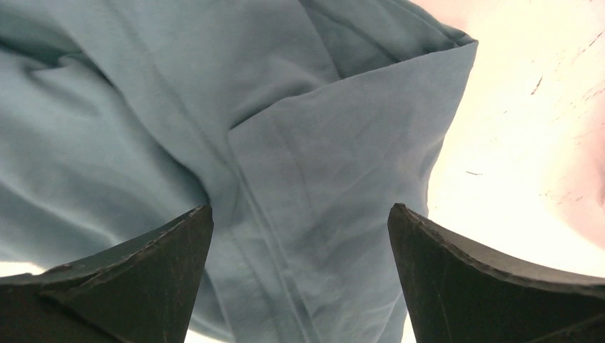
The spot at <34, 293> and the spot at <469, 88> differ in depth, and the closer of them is the spot at <34, 293>.
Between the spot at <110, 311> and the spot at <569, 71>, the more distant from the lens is the spot at <569, 71>.
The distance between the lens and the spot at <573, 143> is 219 mm.
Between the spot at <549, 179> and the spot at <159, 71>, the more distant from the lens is the spot at <549, 179>.
